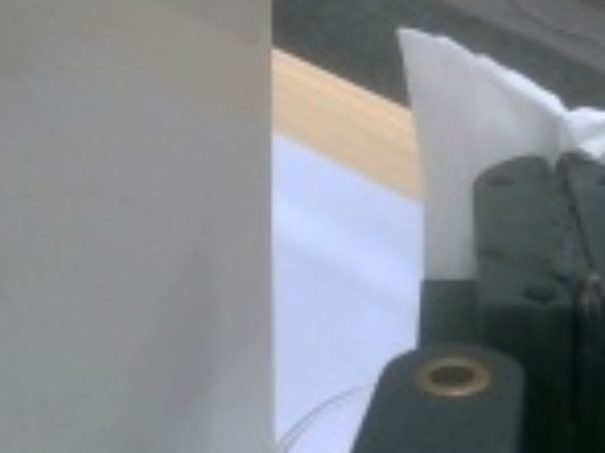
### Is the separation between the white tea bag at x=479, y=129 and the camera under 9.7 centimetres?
Nope.

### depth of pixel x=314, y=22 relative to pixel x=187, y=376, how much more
141.1 centimetres.

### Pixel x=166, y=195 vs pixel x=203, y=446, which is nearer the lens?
Pixel x=166, y=195.

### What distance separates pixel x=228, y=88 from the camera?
15.3 centimetres.

